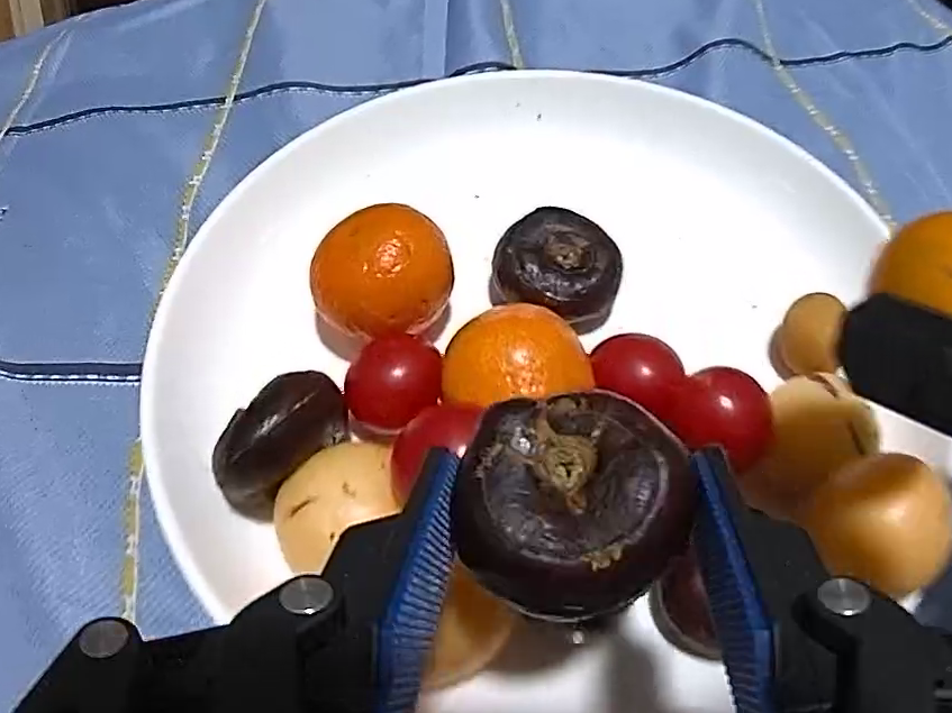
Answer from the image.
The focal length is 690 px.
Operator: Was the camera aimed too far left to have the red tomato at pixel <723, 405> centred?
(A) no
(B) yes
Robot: (B)
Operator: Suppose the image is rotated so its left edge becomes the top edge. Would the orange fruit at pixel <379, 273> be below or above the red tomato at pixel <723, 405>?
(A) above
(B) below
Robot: (A)
